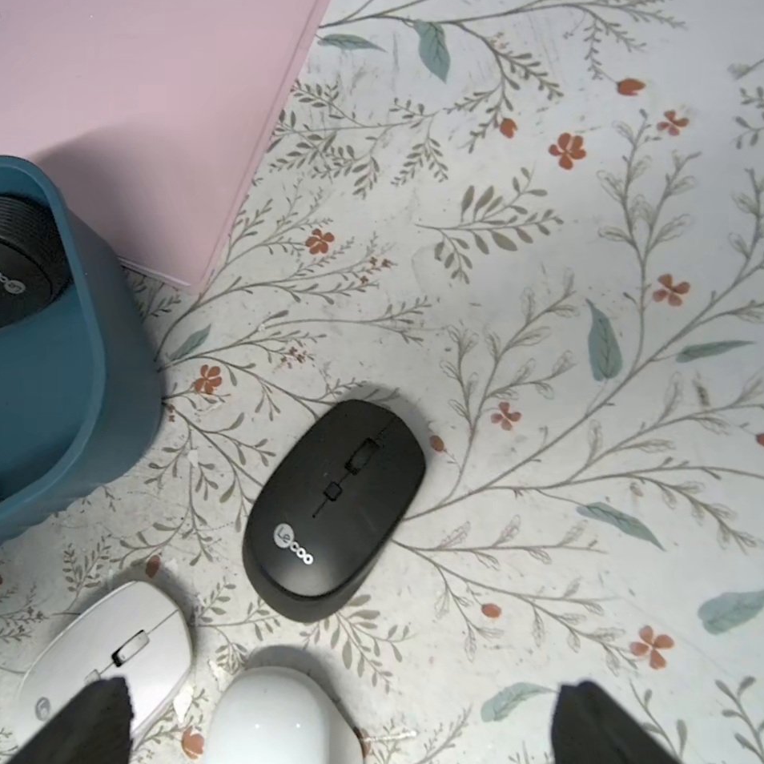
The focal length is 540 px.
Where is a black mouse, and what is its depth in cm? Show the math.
Position in the image: (335, 496)
Edge pixels: (272, 474), (385, 542)
Size in pixels = √((385 - 272)² + (542 - 474)²) = 132 px
Physical size ≈ 5.7 cm
Depth = focal length × physical size / size in pixels = 540 × 5.7 / 132 = 23.3 cm
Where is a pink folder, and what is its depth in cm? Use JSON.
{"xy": [132, 42], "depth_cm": 33.0}
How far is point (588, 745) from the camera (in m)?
0.08
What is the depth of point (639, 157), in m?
0.25
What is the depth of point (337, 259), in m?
0.28
